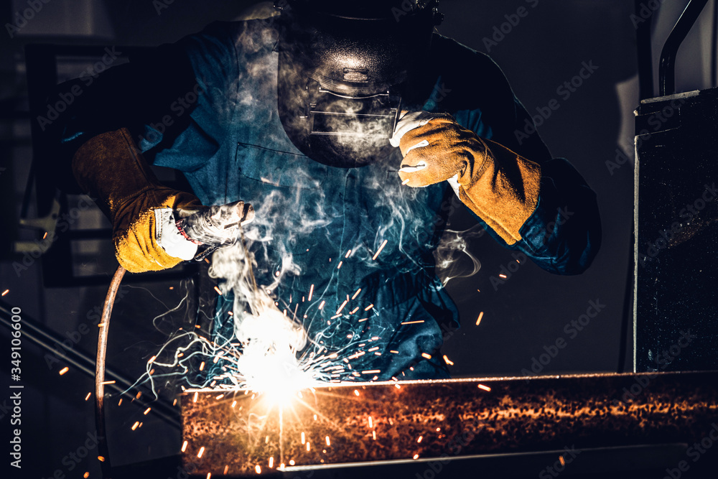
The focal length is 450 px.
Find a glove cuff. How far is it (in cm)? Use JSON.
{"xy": [128, 198], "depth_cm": 55.0}
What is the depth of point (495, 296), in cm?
94.2
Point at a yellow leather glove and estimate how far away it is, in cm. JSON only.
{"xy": [469, 170], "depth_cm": 59.8}
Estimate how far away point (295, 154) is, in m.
0.67
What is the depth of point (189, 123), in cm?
62.6
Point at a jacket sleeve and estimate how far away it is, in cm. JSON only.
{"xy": [558, 182], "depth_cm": 68.2}
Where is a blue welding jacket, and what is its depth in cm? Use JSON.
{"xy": [352, 202], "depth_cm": 68.3}
